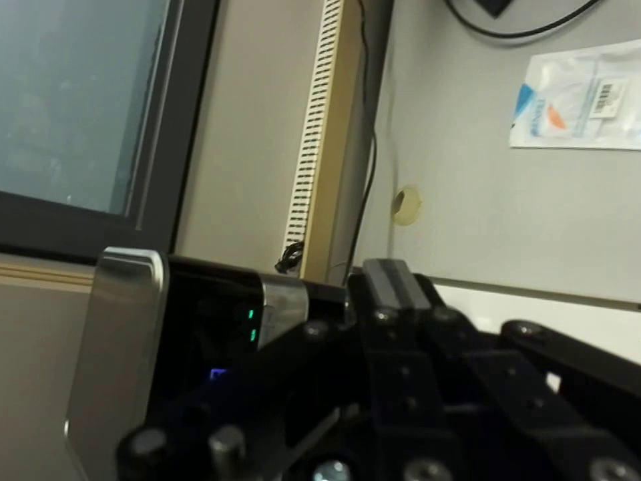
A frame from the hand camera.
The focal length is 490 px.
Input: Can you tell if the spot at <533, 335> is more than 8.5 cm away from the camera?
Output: yes
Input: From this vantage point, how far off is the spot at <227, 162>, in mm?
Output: about 852 mm
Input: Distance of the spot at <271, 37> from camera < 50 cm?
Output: no
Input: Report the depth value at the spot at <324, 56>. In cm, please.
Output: about 90.6 cm
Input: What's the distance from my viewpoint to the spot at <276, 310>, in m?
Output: about 0.395 m
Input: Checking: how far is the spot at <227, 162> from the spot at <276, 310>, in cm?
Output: about 51.2 cm
